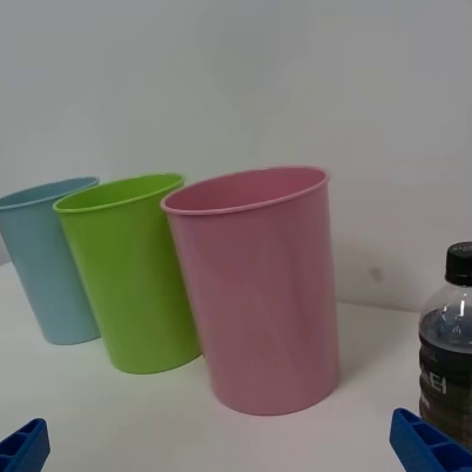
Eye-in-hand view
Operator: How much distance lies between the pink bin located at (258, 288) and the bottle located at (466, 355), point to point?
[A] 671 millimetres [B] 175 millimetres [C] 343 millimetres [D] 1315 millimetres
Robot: B
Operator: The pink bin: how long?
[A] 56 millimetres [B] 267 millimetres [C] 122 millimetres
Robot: B
